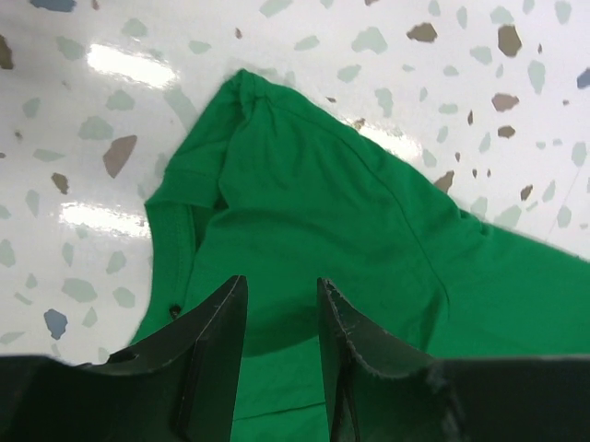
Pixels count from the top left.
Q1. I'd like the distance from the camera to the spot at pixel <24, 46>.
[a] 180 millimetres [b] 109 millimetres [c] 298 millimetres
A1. a

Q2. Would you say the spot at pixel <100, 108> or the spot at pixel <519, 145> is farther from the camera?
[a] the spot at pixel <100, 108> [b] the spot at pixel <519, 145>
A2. b

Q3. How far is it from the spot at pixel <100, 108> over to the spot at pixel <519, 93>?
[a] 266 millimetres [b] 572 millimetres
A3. a

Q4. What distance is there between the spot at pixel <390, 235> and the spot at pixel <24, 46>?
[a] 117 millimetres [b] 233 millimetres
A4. b

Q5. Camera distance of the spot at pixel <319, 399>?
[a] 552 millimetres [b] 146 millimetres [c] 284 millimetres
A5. c

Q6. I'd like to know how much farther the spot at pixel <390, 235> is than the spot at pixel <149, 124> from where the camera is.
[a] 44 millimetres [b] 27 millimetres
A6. a

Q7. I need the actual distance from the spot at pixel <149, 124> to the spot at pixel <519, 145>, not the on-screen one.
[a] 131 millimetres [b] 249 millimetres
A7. b

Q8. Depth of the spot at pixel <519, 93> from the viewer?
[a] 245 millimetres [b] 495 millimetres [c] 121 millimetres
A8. a

